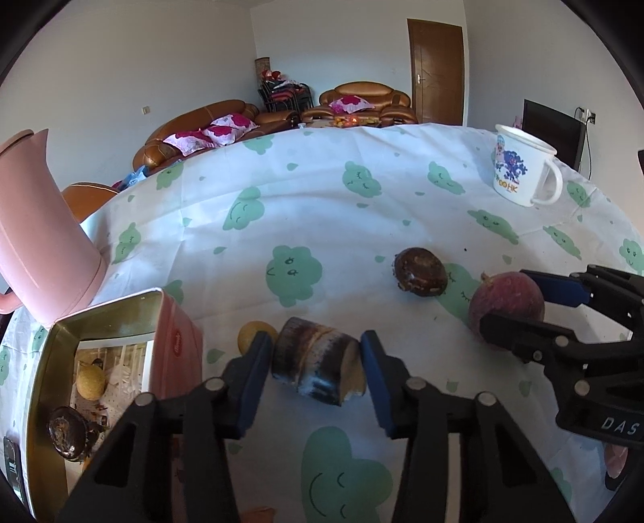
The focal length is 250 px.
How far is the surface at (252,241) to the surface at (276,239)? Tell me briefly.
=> Around 2.5 cm, point to point.
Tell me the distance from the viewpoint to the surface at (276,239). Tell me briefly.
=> Roughly 22.7 cm.
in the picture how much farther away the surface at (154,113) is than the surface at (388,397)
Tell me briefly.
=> I'd say 176.1 cm.
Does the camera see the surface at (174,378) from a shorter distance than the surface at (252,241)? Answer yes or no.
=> Yes
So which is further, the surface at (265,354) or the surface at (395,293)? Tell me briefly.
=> My answer is the surface at (395,293).
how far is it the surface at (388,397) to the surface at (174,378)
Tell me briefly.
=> 10.4 cm
